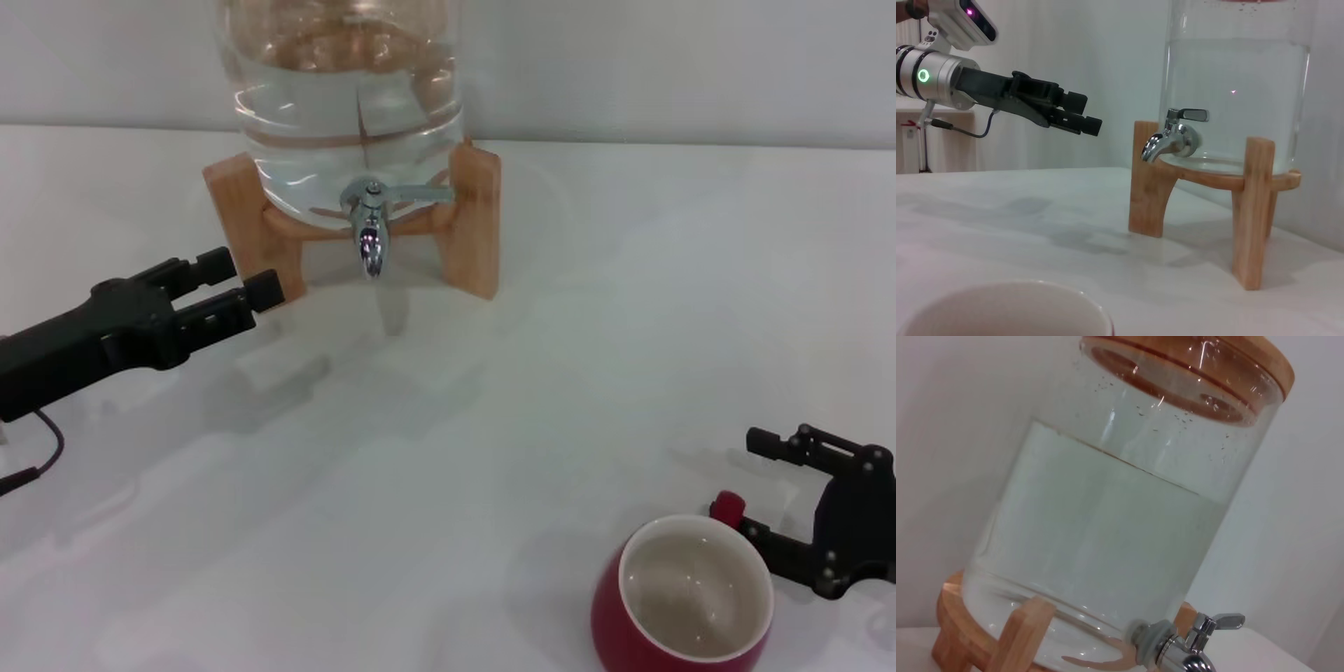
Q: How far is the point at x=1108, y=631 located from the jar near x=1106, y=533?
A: roughly 6.9 centimeters
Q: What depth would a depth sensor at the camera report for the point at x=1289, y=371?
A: roughly 24.1 centimeters
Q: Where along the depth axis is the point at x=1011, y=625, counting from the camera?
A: roughly 19.8 centimeters
